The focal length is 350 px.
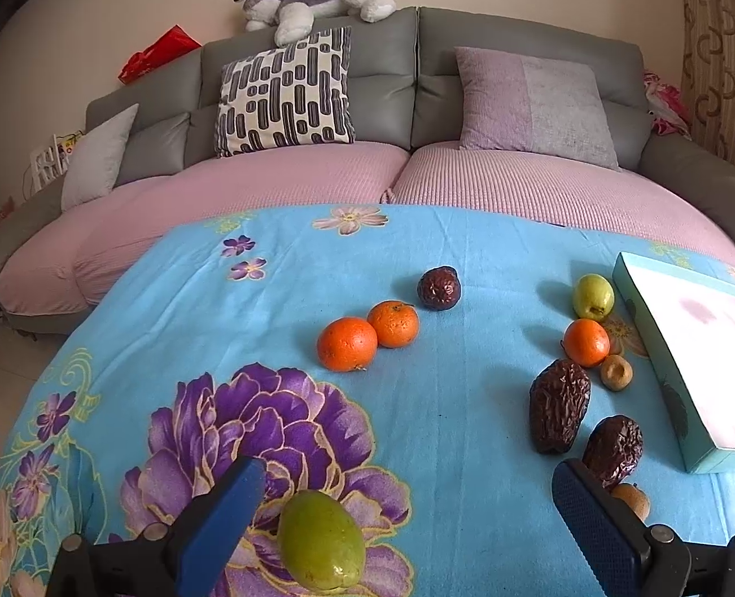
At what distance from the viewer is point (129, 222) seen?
62.7 cm

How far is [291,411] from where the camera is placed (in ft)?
0.645

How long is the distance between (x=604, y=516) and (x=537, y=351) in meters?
0.178

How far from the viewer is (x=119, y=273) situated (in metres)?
0.607

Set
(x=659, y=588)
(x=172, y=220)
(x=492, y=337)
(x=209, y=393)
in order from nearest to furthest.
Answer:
1. (x=659, y=588)
2. (x=209, y=393)
3. (x=492, y=337)
4. (x=172, y=220)

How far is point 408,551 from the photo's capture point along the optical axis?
0.127 m

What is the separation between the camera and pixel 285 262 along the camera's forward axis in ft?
1.118

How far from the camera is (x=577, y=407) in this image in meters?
0.158

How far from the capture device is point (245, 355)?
0.240 meters

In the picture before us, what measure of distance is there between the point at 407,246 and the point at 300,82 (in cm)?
71.1

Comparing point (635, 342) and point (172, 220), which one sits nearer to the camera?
point (635, 342)

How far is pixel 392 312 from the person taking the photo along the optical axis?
235 millimetres

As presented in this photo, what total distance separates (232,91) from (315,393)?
947 mm

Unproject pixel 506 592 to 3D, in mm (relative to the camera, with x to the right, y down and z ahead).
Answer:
(59, 128, 102)

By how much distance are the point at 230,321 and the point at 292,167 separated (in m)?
0.471

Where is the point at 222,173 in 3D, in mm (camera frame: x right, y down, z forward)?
(-328, -291, 702)

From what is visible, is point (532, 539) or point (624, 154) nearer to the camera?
point (532, 539)

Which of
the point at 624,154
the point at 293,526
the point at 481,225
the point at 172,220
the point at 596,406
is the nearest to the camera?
the point at 293,526

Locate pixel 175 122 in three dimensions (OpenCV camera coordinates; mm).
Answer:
(-716, -678, 1027)

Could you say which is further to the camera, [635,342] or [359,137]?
[359,137]

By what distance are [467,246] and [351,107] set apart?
0.750 m

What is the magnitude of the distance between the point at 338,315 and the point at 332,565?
18.8 centimetres

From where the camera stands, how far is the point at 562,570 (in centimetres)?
10.4
